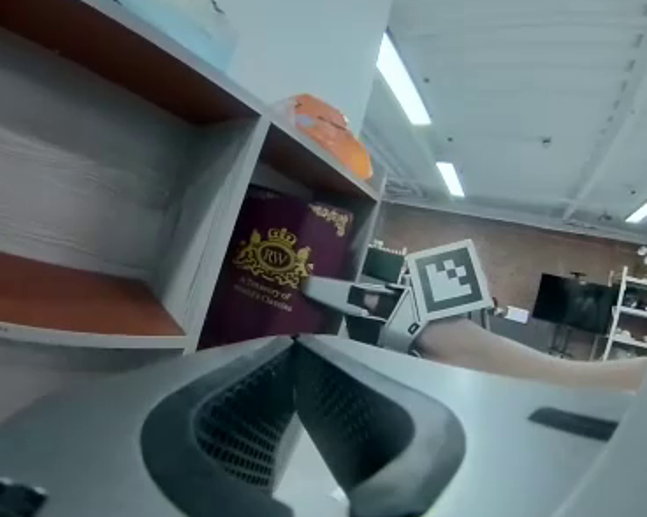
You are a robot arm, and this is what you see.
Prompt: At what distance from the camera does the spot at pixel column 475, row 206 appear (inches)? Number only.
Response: 183.0

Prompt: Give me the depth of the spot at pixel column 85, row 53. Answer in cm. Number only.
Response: 12.8

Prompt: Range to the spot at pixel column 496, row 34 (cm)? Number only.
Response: 132.9

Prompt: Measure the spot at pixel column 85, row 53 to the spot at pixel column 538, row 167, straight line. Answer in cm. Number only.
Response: 420.8

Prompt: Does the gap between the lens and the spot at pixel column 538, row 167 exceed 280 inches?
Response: no

